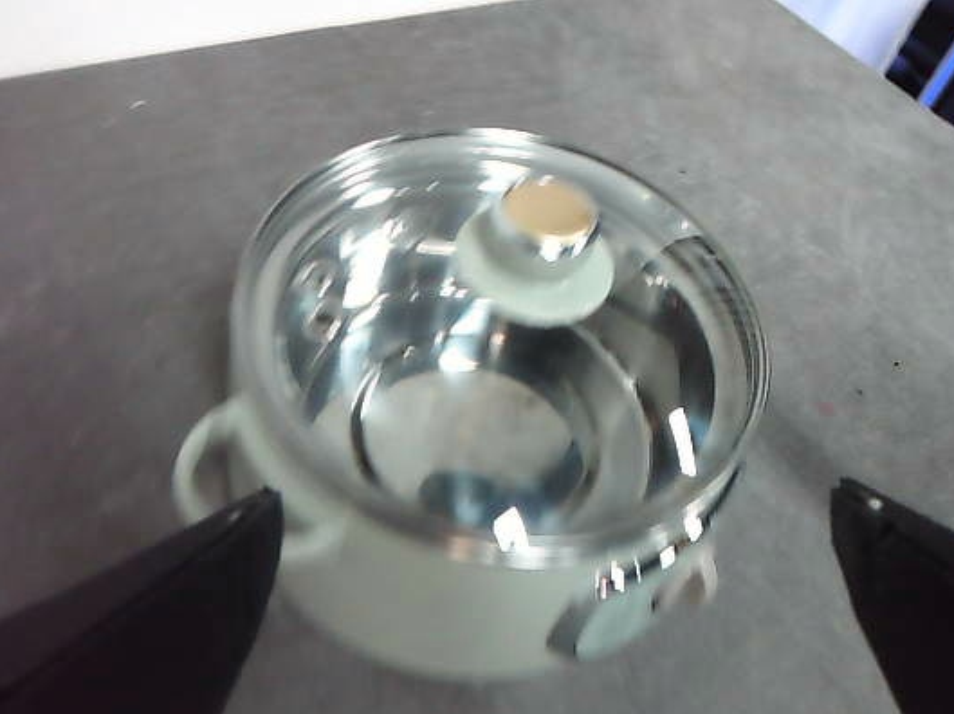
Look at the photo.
the lid offset from gripper (L/R) ... left 1.4 inches
distance camera to the lid ... 19.6 inches
